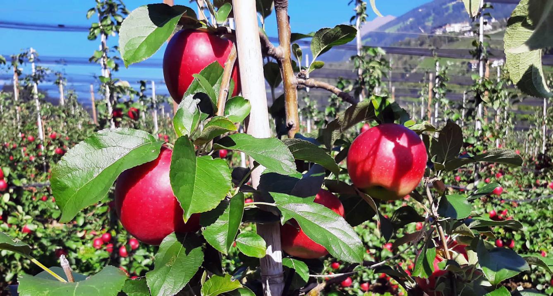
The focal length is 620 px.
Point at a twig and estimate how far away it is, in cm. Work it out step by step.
Location: (226, 81)
Edge pixels: (218, 115), (233, 44)
Apparent span = √((233 - 218)² + (115 - 44)²) = 73 px
True span ≈ 7.6 cm
Depth = focal length × true span / apparent span = 620 × 7.6 / 73 = 64.5 cm
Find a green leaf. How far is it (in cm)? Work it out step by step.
Location: (99, 167)
Edge pixels: (56, 198), (147, 133)
Apparent span = √((147 - 56)² + (198 - 133)²) = 112 px
True span ≈ 10.3 cm
Depth = focal length × true span / apparent span = 620 × 10.3 / 112 = 57.0 cm
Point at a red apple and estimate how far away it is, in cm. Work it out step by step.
Location: (155, 198)
Edge pixels: (139, 165), (162, 239)
Apparent span = √((162 - 139)² + (239 - 165)²) = 77 px
True span ≈ 7.7 cm
Depth = focal length × true span / apparent span = 620 × 7.7 / 77 = 62.0 cm
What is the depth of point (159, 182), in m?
0.60
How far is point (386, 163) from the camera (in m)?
0.78
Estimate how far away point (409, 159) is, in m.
0.77
